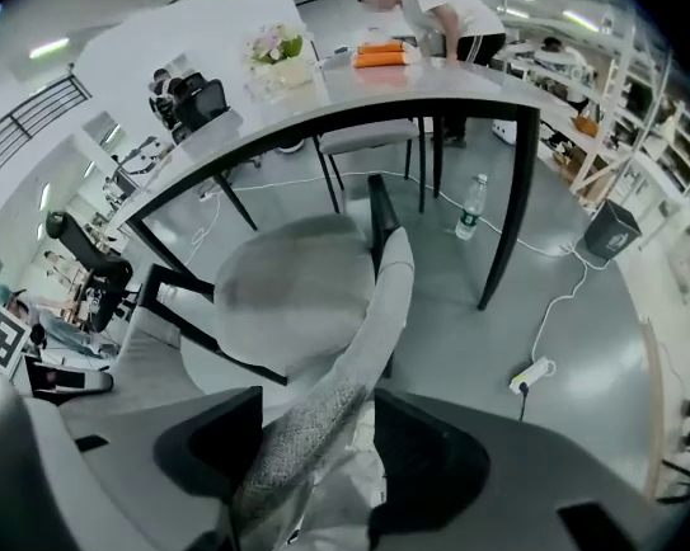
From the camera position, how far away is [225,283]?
461 millimetres

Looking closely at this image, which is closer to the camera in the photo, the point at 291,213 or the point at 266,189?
the point at 291,213

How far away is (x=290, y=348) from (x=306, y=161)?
175.0 centimetres

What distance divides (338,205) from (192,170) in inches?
39.80

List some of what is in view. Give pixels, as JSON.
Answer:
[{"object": "backrest", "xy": [355, 362]}, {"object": "bin", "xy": [610, 229]}, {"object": "water bottle", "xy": [474, 205]}, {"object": "power strip", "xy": [531, 376]}]

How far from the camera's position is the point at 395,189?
1.161m

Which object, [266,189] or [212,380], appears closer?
[212,380]

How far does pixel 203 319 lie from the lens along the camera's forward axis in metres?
0.991

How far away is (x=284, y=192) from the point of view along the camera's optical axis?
143.8 cm

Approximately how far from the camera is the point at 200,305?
105.5cm

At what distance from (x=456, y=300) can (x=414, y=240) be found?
1.145 feet

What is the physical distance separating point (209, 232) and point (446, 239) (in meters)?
1.773

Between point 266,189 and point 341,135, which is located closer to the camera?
point 341,135

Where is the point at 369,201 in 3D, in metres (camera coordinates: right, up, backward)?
(0.151, 0.453, -1.153)

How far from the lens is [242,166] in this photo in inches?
78.54

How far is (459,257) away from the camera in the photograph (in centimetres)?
84.1

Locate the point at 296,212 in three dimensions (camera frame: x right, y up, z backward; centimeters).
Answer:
(-32.1, 43.3, -126.2)

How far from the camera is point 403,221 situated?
1013 mm
